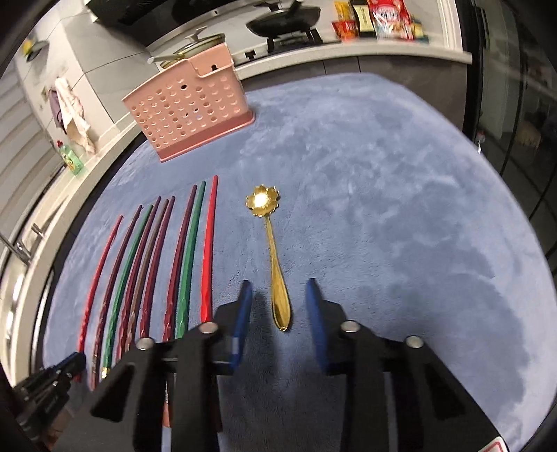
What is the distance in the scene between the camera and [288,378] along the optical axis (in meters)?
0.100

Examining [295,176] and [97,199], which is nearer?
[295,176]

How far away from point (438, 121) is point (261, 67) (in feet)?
1.849

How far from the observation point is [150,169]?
1.097 ft

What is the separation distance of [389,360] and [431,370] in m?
0.018

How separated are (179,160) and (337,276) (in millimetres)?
306

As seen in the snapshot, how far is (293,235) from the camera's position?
6.18 inches

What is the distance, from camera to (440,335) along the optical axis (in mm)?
86

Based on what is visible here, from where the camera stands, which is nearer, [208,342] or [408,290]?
[208,342]

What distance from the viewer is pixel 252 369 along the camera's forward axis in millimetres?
108

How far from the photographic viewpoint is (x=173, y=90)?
9.33 inches

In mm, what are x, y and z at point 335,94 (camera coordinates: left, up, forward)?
(-96, 240, 308)

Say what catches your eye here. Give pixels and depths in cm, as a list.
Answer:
- gold flower-shaped spoon (273, 253): 15.1 cm

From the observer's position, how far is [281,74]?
55.3 centimetres

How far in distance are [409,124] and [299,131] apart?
0.461 ft

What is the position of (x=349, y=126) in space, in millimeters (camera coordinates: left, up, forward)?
(-84, 130, 229)

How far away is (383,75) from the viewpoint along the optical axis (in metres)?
0.529

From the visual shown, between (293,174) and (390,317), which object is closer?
(390,317)
